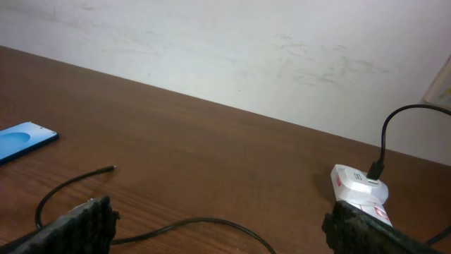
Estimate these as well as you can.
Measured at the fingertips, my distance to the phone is 422 millimetres.
